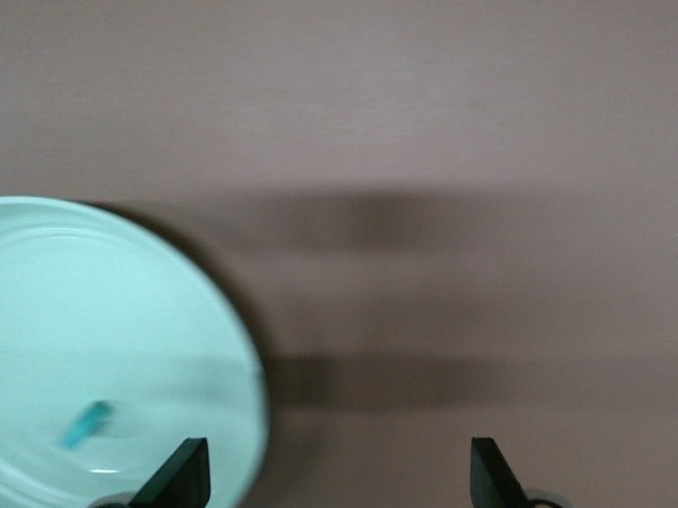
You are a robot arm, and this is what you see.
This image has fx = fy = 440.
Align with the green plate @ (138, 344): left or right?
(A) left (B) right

A

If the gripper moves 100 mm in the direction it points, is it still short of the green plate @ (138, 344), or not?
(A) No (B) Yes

A

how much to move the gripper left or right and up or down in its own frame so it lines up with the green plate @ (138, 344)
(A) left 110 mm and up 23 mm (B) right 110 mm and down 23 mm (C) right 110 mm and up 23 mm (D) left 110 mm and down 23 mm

A

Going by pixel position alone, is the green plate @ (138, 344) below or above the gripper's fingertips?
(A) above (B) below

A

